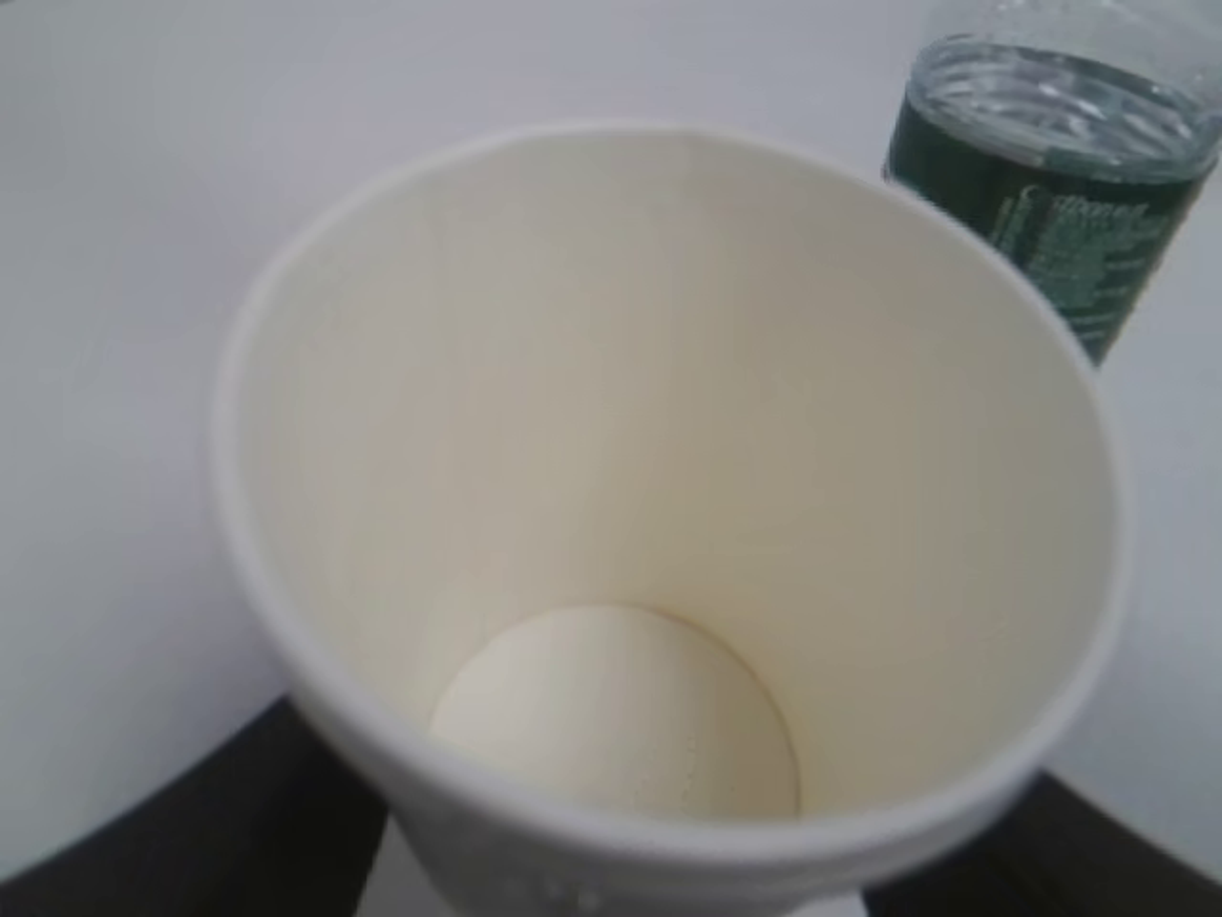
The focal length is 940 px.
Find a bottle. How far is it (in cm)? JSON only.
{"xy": [1058, 125], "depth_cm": 18.2}
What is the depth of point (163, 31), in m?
0.381
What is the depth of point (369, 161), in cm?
31.3
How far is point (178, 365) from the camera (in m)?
0.230
